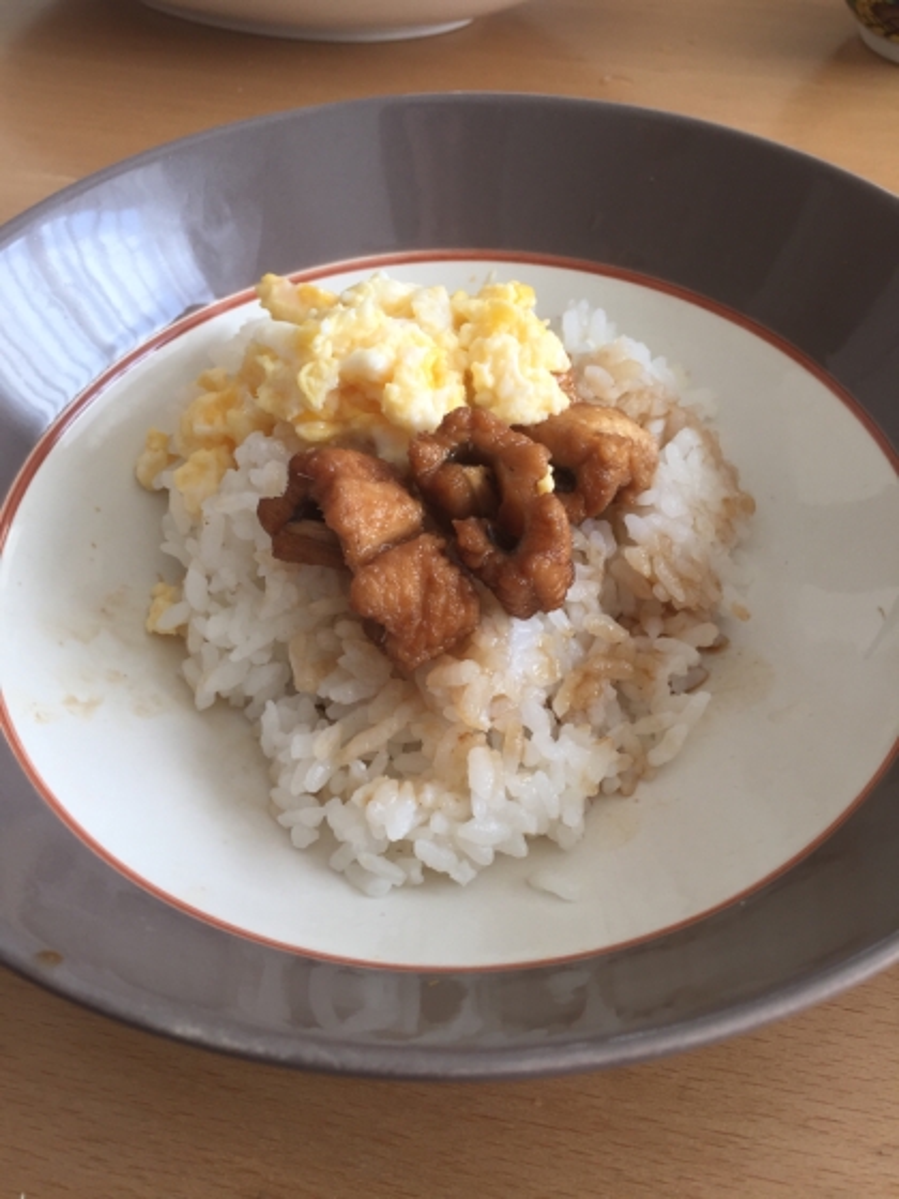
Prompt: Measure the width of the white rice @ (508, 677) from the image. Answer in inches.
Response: 5 in

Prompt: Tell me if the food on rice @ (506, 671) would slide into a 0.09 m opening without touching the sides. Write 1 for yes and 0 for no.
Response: 0

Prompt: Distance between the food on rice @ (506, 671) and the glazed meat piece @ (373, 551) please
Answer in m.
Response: 0.04 m

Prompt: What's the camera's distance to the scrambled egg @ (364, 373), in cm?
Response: 33 cm

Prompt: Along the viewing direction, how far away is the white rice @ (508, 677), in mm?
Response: 326 mm

